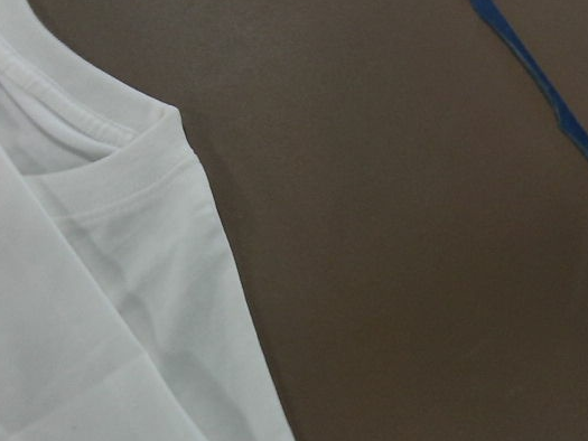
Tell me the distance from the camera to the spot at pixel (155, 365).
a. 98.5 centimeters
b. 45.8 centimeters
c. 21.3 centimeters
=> c. 21.3 centimeters
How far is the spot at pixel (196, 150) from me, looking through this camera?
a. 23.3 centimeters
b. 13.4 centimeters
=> a. 23.3 centimeters
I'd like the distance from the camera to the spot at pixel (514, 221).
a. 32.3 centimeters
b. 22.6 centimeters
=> b. 22.6 centimeters
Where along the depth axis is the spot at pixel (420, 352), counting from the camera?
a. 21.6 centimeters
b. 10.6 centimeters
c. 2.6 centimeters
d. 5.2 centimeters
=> a. 21.6 centimeters
